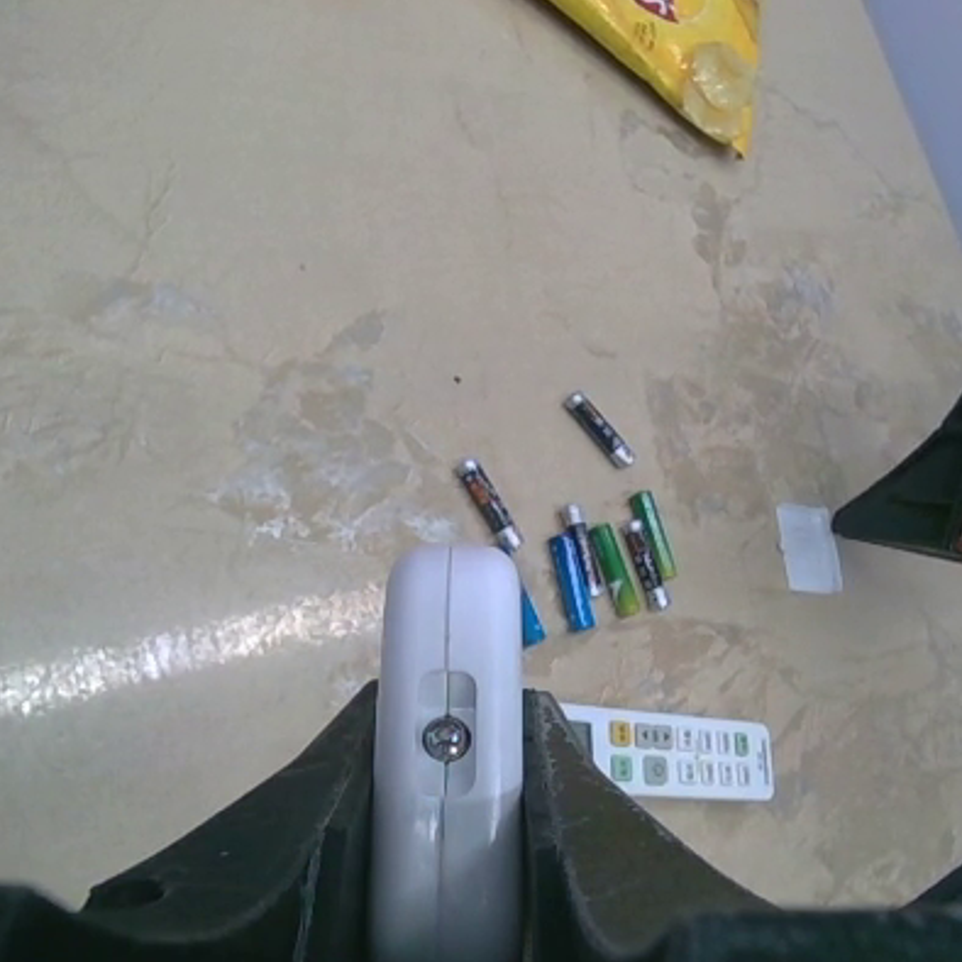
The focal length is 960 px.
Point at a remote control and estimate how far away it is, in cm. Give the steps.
Position in the image: (658, 755)
Edge pixels: (662, 797), (671, 715)
Span in pixels = sqrt((671 - 662)^2 + (797 - 715)^2) = 82 px
Physical span ≈ 3.5 cm
Depth = focal length * physical span / span in pixels = 960 * 3.5 / 82 = 41.0 cm
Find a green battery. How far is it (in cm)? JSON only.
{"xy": [614, 572], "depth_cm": 42.7}
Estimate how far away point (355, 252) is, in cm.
40.9
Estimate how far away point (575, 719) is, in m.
0.38
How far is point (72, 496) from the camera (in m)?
0.32
